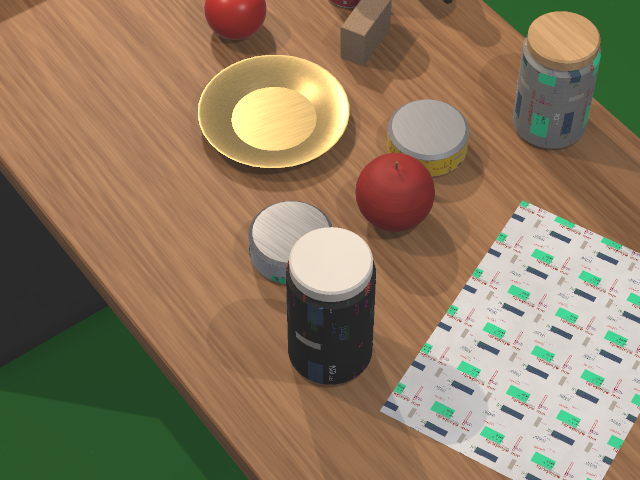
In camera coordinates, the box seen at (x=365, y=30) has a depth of 1.73 metres.
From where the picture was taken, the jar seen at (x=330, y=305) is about 1.41 metres away.
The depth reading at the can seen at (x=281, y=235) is 1.58 metres.
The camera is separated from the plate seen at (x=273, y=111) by 1.72 metres.
